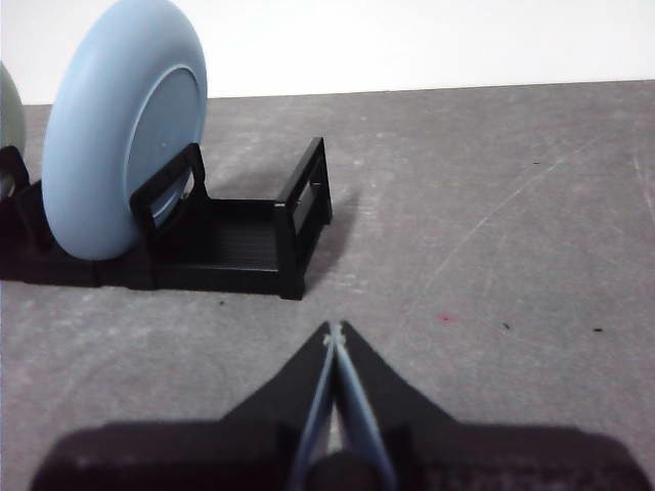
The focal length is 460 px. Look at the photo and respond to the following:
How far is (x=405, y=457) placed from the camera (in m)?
0.060

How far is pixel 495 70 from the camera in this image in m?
0.710

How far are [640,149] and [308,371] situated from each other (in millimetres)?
516

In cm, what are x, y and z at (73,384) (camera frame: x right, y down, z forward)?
(-16.1, 8.6, 28.4)

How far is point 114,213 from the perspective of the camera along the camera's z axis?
0.308 meters

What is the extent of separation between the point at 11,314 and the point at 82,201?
13.5cm

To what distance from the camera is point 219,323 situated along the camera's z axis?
12.56 inches

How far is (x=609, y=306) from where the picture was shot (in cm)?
29.8

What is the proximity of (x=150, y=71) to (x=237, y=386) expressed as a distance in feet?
0.663

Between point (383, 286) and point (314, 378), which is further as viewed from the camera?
point (383, 286)

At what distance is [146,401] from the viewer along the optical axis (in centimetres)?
26.8

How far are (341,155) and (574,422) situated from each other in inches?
15.17

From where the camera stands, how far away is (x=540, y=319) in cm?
29.3

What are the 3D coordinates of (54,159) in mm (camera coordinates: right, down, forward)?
(-158, -48, 260)

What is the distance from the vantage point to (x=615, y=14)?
2.115 ft

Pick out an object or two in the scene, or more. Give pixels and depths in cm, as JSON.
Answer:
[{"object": "blue plate", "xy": [124, 134], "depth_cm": 28.3}]

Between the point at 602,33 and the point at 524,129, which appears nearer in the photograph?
the point at 524,129

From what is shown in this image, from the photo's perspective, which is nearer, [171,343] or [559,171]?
[171,343]
